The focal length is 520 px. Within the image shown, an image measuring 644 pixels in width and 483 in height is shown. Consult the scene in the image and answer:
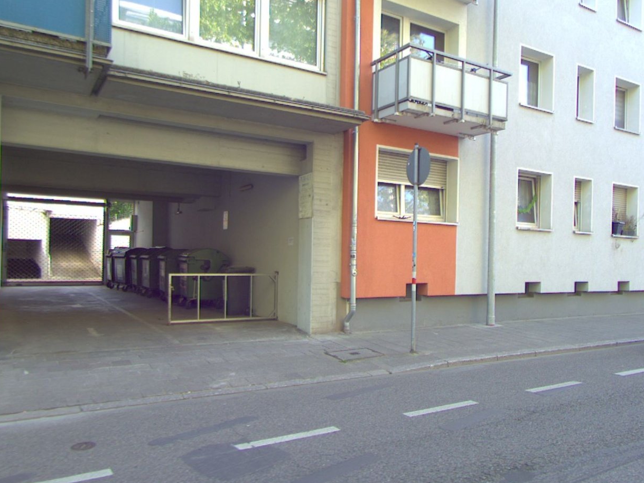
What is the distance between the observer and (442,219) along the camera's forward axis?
10745 mm

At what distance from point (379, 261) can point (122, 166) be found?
22.5ft

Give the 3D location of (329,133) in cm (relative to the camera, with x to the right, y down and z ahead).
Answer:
(13, -191, 962)

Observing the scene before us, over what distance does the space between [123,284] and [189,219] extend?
3.55 m

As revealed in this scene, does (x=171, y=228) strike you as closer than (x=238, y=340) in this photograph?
No

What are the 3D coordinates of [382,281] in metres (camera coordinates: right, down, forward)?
(1.16, 0.75, 10.05)

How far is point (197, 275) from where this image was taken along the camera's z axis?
12.5 m

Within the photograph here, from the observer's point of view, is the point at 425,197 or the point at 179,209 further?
the point at 179,209

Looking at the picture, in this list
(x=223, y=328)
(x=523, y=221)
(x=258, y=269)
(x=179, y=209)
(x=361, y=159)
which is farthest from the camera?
(x=179, y=209)

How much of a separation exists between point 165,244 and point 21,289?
4.73 meters

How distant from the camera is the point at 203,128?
347 inches

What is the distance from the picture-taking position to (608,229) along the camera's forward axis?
46.1 ft

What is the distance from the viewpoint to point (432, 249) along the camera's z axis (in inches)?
420

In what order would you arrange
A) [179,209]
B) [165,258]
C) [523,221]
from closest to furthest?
[523,221] < [165,258] < [179,209]

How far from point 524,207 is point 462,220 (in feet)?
8.55

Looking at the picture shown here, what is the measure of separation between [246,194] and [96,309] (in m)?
4.15

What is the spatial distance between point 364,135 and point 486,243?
12.1 feet

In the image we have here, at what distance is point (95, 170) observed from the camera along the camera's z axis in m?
12.3

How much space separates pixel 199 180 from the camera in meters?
13.6

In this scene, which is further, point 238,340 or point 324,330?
point 324,330

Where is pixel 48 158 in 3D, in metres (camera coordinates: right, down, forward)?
(-6.23, -1.80, 11.79)

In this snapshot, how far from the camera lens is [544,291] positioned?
1286 centimetres

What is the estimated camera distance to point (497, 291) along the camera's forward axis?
39.4 feet
